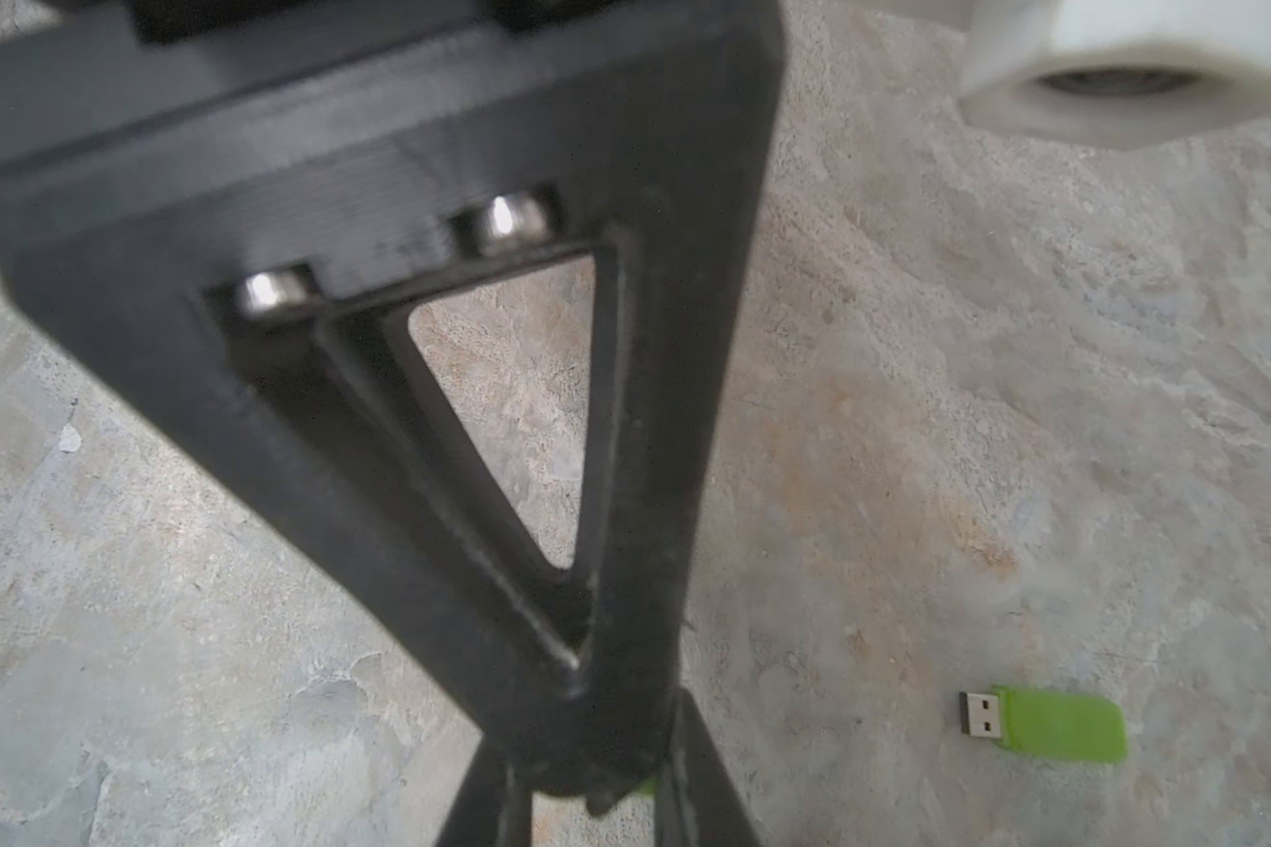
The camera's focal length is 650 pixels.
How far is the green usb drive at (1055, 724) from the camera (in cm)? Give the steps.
Real span: about 5.3 cm
Edges: (961, 714), (1125, 733)
Span in the image = sqrt((1125 - 961)^2 + (733 - 714)^2) = 165 px
Distance = focal length * real span / span in the image = 650 * 5.3 / 165 = 20.9 cm
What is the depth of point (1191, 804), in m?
0.22
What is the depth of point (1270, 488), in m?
0.26
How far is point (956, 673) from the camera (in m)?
0.22
